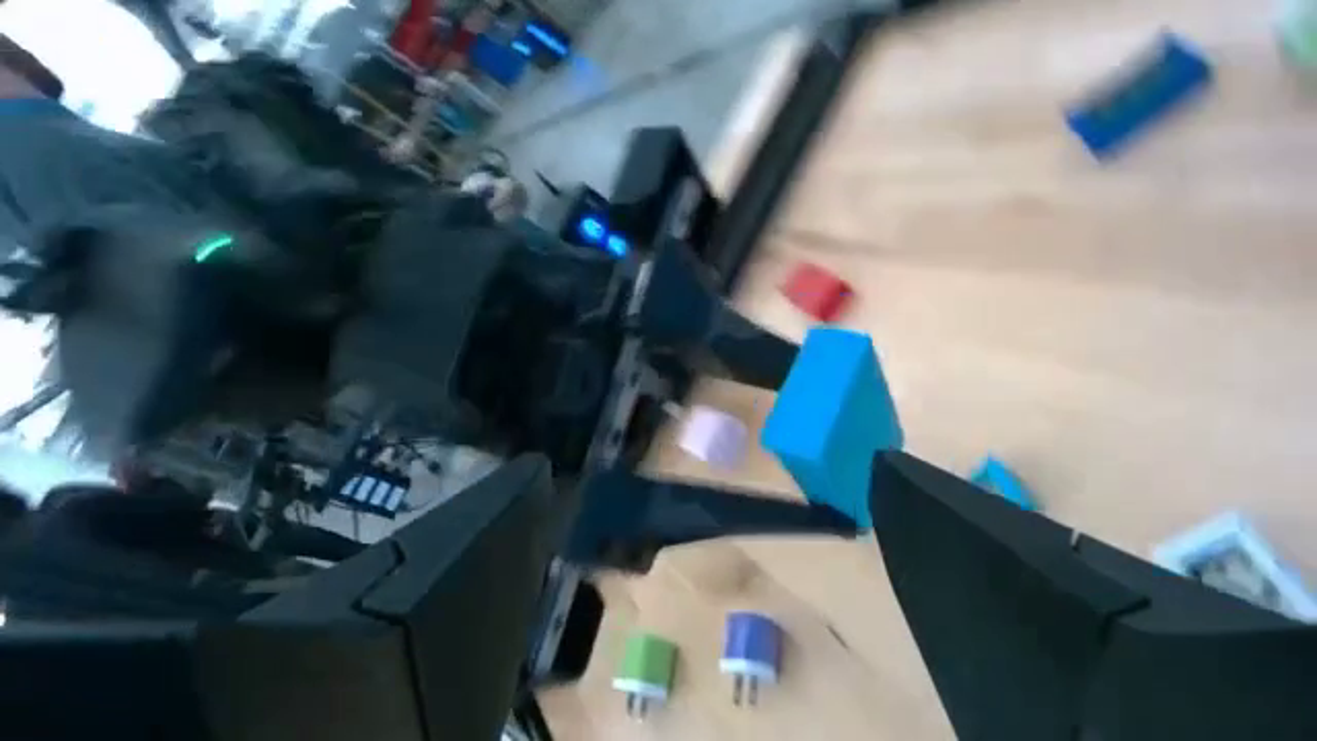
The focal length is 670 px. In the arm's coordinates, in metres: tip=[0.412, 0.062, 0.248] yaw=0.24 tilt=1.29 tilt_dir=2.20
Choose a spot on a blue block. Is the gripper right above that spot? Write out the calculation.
Blue block: pixel (834, 422)
Where the gripper would land: (1315, 736)
Error right in the picture ≈ -0.005 m
Error up in the picture ≈ 0.032 m
Picture right, in the arm's axes = (cos(yaw), sin(yaw)) = (cos(0.24), sin(0.24)) = (0.971, 0.238)
Picture up, in the arm's axes = (-sin(yaw), cos(yaw)) = (-0.238, 0.971)
Move = error right × picture right + error up × picture up = -0.005 × (0.971, 0.238) + 0.032 × (-0.238, 0.971) = (-0.012, 0.030) m
New position = tip + move = (0.412, 0.062) + (-0.012, 0.030) = (0.400, 0.092) m
Length of the move = √((-0.012)² + 0.030²) = 0.032 m
Lined up (within 0.02 m)? 0.032 ≥ 0.02, so no
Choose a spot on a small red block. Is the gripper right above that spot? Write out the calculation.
Small red block: pixel (815, 289)
Where the gripper would land: (1315, 736)
Error right in the picture ≈ -0.135 m
Error up in the picture ≈ 0.335 m
Picture right, in the arm's axes = (cos(yaw), sin(yaw)) = (cos(0.24), sin(0.24)) = (0.971, 0.238)
Picture up, in the arm's axes = (-sin(yaw), cos(yaw)) = (-0.238, 0.971)
Move = error right × picture right + error up × picture up = -0.135 × (0.971, 0.238) + 0.335 × (-0.238, 0.971) = (-0.211, 0.293) m
New position = tip + move = (0.412, 0.062) + (-0.211, 0.293) = (0.201, 0.355) m
Length of the move = √((-0.211)² + 0.293²) = 0.361 m
Lined up (within 0.02 m)? 0.361 ≥ 0.02, so no
